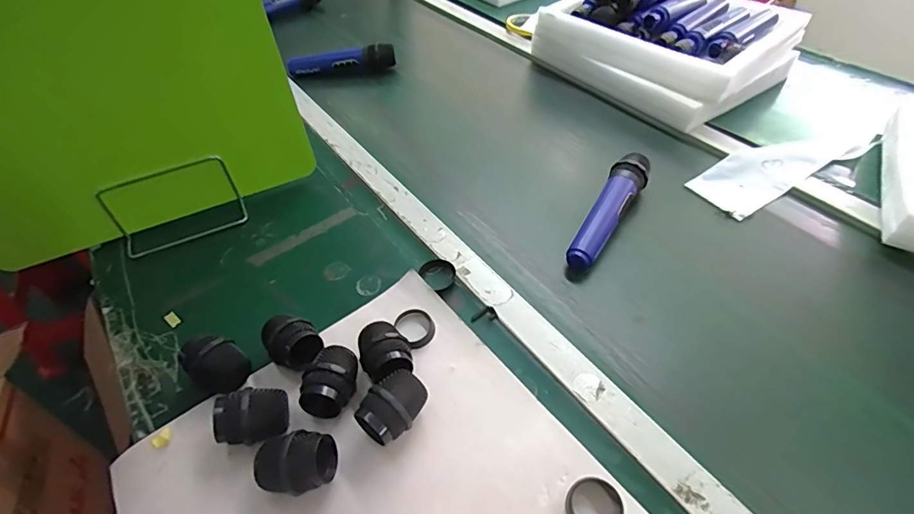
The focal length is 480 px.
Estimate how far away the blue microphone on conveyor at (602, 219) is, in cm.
59.5
